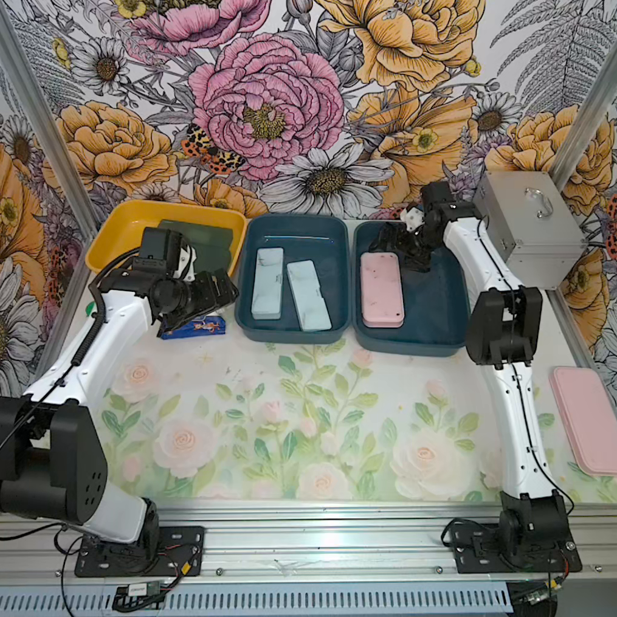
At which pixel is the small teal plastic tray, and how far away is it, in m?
(261, 230), 1.134 m
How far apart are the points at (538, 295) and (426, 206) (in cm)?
32.2
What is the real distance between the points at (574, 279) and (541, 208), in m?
0.198
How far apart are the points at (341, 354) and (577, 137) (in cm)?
72.9
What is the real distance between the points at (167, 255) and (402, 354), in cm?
55.5
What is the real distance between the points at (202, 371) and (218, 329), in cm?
9.5
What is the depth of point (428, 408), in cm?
91.1
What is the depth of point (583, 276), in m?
1.071
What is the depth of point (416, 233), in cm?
98.0
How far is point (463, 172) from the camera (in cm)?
116.3
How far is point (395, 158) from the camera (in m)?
1.127
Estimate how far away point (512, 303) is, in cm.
73.1
